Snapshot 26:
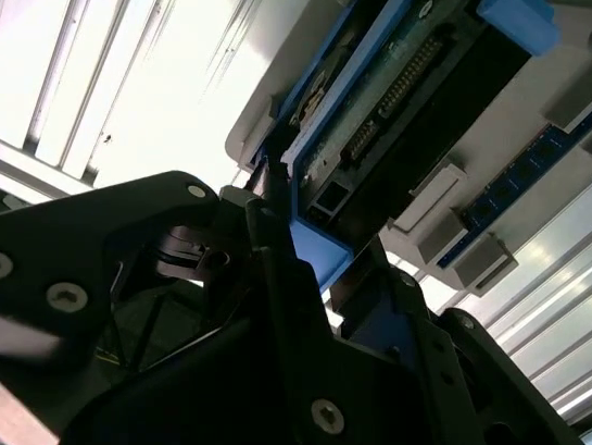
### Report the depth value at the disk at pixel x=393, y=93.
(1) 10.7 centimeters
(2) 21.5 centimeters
(1) 10.7 centimeters

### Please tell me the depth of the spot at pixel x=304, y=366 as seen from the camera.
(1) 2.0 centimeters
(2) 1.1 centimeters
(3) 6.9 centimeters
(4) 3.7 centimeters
(3) 6.9 centimeters

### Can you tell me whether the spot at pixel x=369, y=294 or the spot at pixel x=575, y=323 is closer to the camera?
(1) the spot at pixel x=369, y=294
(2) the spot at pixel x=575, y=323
(1) the spot at pixel x=369, y=294

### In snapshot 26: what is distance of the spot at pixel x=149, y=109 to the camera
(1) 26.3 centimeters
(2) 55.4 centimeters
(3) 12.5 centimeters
(1) 26.3 centimeters

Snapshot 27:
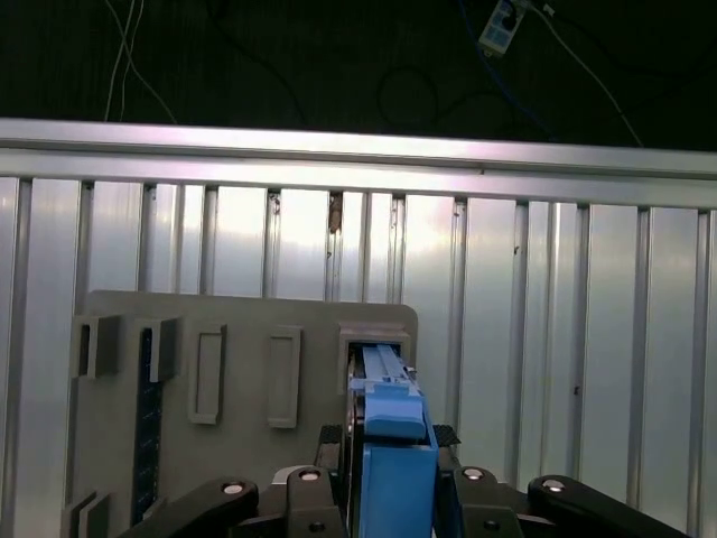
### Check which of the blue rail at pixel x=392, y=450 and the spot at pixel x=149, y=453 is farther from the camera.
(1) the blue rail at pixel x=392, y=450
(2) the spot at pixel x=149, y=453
(2) the spot at pixel x=149, y=453

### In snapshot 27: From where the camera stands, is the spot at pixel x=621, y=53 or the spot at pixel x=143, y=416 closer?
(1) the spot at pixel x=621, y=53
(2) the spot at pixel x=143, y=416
(2) the spot at pixel x=143, y=416

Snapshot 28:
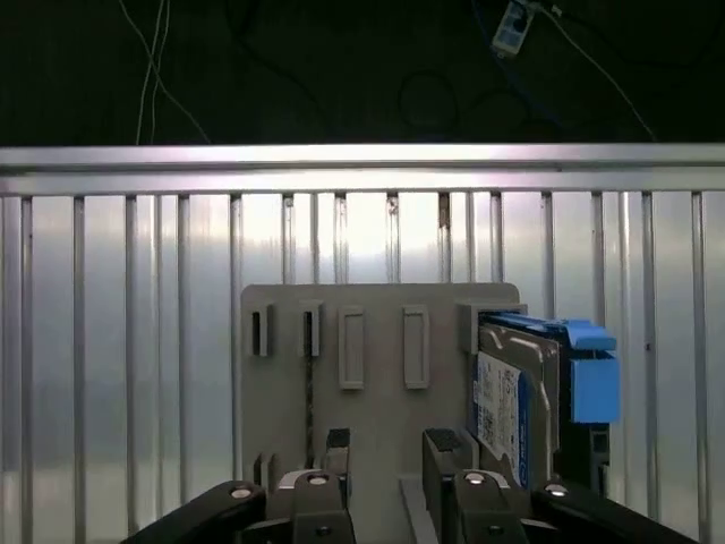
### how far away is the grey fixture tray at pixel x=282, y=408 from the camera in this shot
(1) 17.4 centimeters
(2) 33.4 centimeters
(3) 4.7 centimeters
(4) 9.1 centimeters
(2) 33.4 centimeters

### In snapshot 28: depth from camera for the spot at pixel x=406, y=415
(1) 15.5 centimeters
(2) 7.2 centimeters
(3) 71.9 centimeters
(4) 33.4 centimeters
(4) 33.4 centimeters

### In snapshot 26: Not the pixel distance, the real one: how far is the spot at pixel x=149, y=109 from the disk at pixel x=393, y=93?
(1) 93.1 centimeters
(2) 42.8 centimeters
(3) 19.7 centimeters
(3) 19.7 centimeters

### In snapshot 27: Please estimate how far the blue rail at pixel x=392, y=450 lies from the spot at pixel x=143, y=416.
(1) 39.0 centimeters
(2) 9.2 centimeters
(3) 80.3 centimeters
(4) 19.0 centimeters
(4) 19.0 centimeters

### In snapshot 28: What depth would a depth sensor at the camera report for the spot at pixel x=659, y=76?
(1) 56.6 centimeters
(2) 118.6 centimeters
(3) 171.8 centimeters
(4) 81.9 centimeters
(2) 118.6 centimeters

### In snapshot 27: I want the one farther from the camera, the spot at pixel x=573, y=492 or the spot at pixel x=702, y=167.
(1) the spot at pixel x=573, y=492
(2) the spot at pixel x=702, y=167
(2) the spot at pixel x=702, y=167

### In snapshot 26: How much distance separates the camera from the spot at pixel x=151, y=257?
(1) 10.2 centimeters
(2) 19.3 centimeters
(1) 10.2 centimeters

